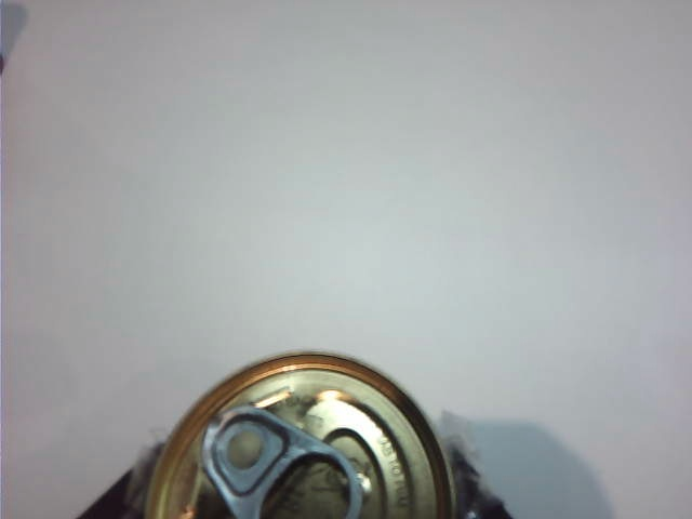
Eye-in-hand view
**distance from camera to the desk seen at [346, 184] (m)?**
about 0.20 m

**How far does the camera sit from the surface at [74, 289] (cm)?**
about 19 cm

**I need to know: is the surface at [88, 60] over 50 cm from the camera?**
no

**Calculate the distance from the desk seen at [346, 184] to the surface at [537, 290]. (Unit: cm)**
about 8 cm

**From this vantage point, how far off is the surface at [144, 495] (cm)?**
about 8 cm

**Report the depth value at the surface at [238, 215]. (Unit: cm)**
about 20 cm

